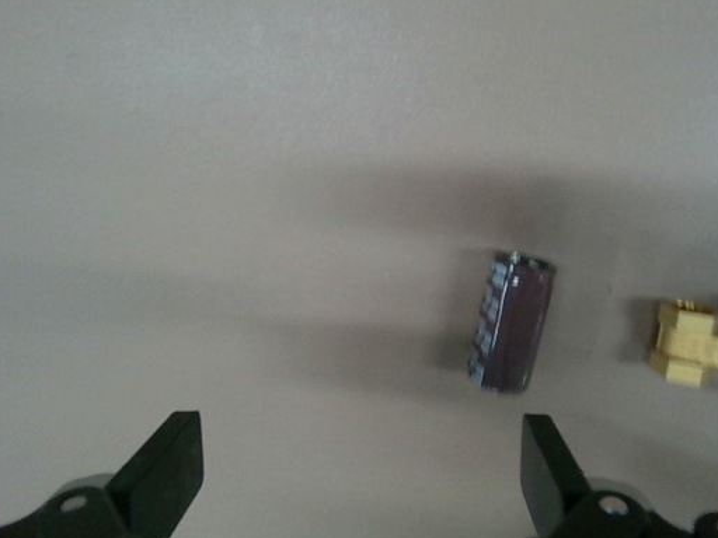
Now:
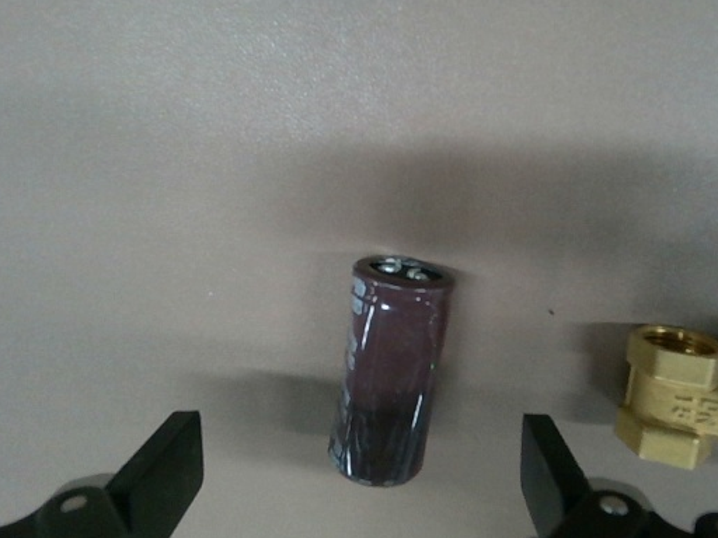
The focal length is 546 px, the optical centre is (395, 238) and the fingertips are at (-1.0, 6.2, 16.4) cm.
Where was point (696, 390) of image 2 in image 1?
[701, 335]
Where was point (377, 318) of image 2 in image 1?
[512, 292]
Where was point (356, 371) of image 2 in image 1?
[499, 325]
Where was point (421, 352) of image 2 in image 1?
[537, 312]
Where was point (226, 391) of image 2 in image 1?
[392, 341]
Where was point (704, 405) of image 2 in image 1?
[706, 345]
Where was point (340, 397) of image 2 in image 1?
[478, 343]
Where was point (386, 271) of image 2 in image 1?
[514, 260]
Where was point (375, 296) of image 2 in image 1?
[511, 277]
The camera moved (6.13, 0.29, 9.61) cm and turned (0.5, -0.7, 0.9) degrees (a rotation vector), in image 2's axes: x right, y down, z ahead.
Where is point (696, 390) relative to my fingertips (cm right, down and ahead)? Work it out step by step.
In image 1: (701, 335)
Lens distortion: small
With the camera's turn undone = (701, 335) rotated by (-0.5, 0.7, -0.9) degrees = (712, 336)
Parallax in y = 336 - 390 = -54 px
Pixels from centre = 336 - 238 = 98 px
Depth = (focal length × move down - pixels from centre × move ahead) / parallax = (546 × 0.29 - 98 × 9.61) / (-54) = (158.34 - 941.78) / (-54) = -783.44 / (-54) = 14.5 cm
Right of the camera = (x - centre x) × depth / focal length = (696 - 395) × 14.5 / 546 = 8.0 cm
Down from the camera = (y - centre y) × depth / focal length = (390 - 238) × 14.5 / 546 = 4.0 cm
From the fingertips = (right, down, depth) - fingertips = (8.0, 4.0, 14.5) - (-1.0, 6.2, 16.4) = (9.0, -2.2, -1.9) cm
Would the fingertips close on that exact spot? no
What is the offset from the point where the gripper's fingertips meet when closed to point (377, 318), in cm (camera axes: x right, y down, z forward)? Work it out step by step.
In image 1: (512, 292)
Lens distortion: small
With the camera's turn undone = (512, 292) rotated by (-0.5, 0.7, -0.9) degrees = (520, 295)
Parallax in x = 520 - 377 = 143 px
Pixels from centre = 520 - 395 = 125 px
Depth = (focal length × move right - pixels from centre × move ahead) / parallax = (546 × 6.13 - 125 × 9.61) / 143 = (3346.98 - 1201.25) / 143 = 2145.73 / 143 = 15.0 cm
Right of the camera = (x - centre x) × depth / focal length = (377 - 395) × 15.0 / 546 = -0.5 cm
Down from the camera = (y - centre y) × depth / focal length = (318 - 238) × 15.0 / 546 = 2.2 cm
From the fingertips = (right, down, depth) - fingertips = (-0.5, 2.2, 15.0) - (-1.0, 6.2, 16.4) = (0.5, -4.0, -1.4) cm
Would the fingertips close on that exact spot? no
